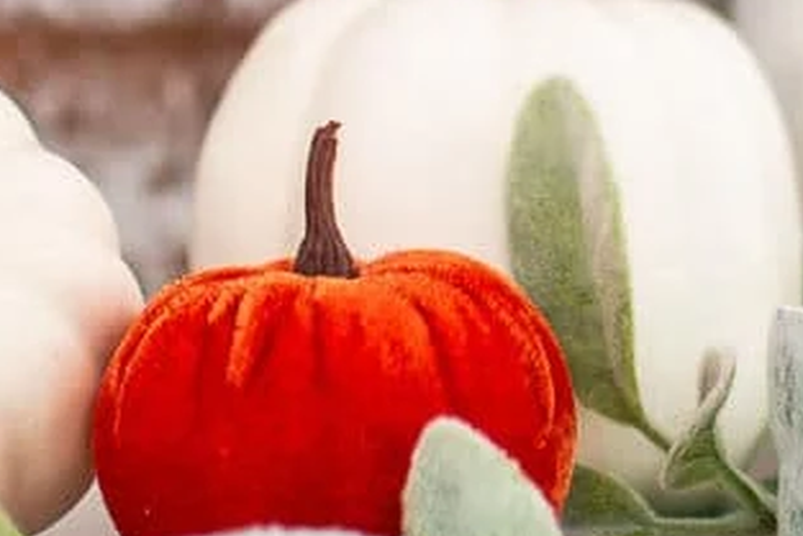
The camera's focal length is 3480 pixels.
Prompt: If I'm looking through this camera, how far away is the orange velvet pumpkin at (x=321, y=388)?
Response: Roughly 52.8 centimeters.

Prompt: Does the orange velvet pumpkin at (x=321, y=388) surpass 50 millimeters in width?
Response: Yes.

